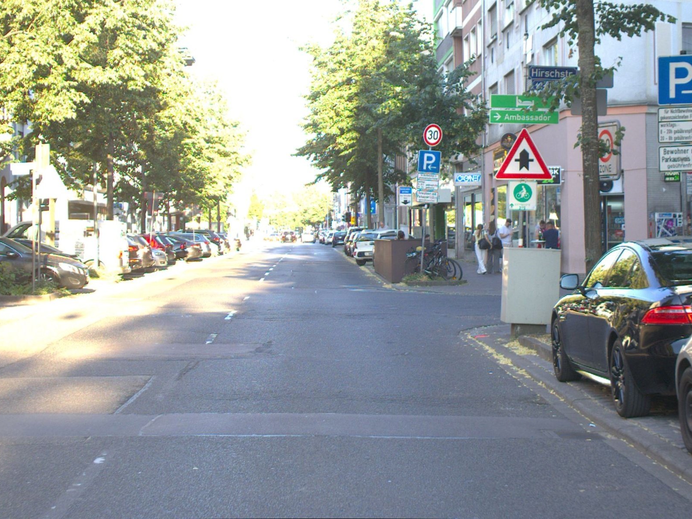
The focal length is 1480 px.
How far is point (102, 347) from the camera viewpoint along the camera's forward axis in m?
19.3

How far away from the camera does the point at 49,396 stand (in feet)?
44.7

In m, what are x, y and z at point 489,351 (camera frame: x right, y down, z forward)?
(1.86, 1.19, 19.27)

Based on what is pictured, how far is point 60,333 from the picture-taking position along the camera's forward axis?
2197 centimetres

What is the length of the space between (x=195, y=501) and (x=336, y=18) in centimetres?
6024

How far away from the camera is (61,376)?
1573 cm

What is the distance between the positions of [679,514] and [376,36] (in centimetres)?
5967

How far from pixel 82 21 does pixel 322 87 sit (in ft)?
130

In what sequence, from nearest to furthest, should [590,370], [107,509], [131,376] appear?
1. [107,509]
2. [590,370]
3. [131,376]

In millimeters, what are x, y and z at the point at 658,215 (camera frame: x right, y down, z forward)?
(7925, -1110, 37774)

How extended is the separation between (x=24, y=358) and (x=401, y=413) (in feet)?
22.4

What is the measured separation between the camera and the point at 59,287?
108 feet

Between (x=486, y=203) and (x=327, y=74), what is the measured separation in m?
11.8

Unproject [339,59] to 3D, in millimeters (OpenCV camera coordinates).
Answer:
(-292, -9085, 67729)

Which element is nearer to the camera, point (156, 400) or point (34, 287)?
point (156, 400)

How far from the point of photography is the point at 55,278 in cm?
3404

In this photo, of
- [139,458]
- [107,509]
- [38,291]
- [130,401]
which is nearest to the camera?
[107,509]

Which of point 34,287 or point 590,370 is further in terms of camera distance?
point 34,287

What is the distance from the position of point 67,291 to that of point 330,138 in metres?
37.4

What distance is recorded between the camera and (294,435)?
11.1 metres

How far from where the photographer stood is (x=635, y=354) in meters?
11.3

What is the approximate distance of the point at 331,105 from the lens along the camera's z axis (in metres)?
68.9

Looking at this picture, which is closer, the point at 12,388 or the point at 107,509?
the point at 107,509
